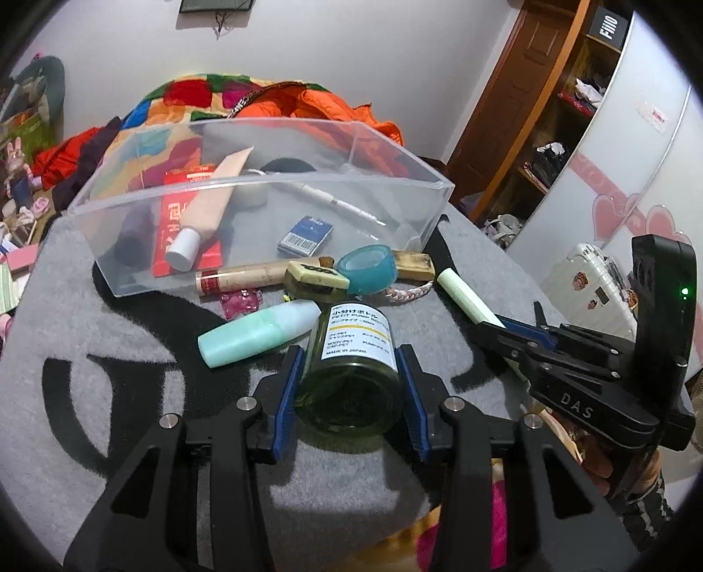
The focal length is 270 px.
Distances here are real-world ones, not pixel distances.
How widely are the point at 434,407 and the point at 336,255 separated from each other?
0.461ft

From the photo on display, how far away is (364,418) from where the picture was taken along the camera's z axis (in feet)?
0.306

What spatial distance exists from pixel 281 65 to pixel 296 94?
1.246m

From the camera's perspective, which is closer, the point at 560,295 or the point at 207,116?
the point at 207,116

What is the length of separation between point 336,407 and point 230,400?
0.195ft

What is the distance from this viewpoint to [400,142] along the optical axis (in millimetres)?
536

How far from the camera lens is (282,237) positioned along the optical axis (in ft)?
0.535

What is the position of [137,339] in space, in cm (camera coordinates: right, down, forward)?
(-12.4, 3.2, 11.7)

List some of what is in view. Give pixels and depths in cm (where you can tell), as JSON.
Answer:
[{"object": "mahjong tile", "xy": [314, 281], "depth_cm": 15.4}, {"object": "green glass pump bottle", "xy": [353, 360]}, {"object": "mint bottle", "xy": [259, 331], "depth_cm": 13.3}, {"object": "teal ring", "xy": [367, 268]}, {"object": "clear plastic bin", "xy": [263, 193]}]

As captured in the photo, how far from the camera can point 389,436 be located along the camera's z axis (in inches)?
4.73

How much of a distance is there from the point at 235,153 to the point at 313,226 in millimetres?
143

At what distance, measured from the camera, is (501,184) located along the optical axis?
1.217m

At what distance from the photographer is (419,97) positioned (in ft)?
5.558

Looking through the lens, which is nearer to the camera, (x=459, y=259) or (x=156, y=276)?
(x=156, y=276)

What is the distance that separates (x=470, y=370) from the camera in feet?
0.532

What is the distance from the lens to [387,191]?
0.168 meters

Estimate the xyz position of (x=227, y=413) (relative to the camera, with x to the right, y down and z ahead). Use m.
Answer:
(-0.037, 0.038, 0.067)

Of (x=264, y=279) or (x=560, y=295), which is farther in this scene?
(x=560, y=295)
